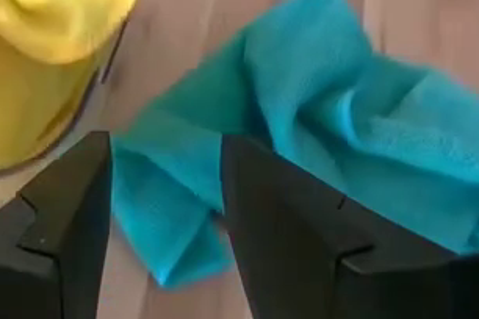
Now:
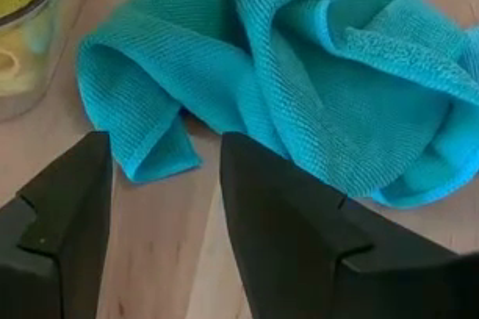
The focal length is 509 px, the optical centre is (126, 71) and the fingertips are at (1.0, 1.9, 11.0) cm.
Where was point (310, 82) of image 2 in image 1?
[342, 180]
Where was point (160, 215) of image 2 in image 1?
out of view
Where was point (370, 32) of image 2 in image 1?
[397, 121]
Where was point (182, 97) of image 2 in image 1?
[209, 199]
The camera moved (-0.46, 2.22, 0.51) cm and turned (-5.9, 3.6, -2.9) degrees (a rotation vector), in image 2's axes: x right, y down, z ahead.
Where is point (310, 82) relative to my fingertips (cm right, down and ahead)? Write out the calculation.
Match in image 1: (342, 180)
Lens distortion: small
With the camera's turn undone = (342, 180) rotated by (5.9, -3.6, 2.9) degrees = (298, 134)
Parallax in y = 134 − 82 = 52 px
Pixels from centre = 134 − 71 = 63 px
Depth = (focal length × move down − pixels from centre × move ahead) ÷ parallax = (509 × 2.22 − 63 × 0.51) ÷ 52 = (1129.98 − 32.13) ÷ 52 = 1097.85 ÷ 52 = 21.1 cm
Right of the camera = (x − centre x) × depth ÷ focal length = (310 − 126) × 21.1 ÷ 509 = 7.6 cm
Down from the camera = (y − centre y) × depth ÷ focal length = (82 − 71) × 21.1 ÷ 509 = 0.5 cm
From the fingertips = (right, down, depth) − fingertips = (7.6, 0.5, 21.1) − (1.0, 1.9, 11.0) = (6.6, -1.4, 10.1) cm
Between the fingers? no
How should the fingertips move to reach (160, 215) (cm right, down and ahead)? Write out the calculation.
Match in image 1: out of view, so can't triangulate
Depth by eye ≈ 22.3 cm
Right of the camera = (x − centre x) × depth ÷ focal length = (160 − 126) × 22.3 ÷ 509 = 1.5 cm
Down from the camera = (y − centre y) × depth ÷ focal length = (215 − 71) × 22.3 ÷ 509 = 6.3 cm
From the fingertips = (right, down, depth) − fingertips = (1.5, 6.3, 22.3) − (1.0, 1.9, 11.0) = (0.5, 4.4, 11.3) cm
Between the fingers? no
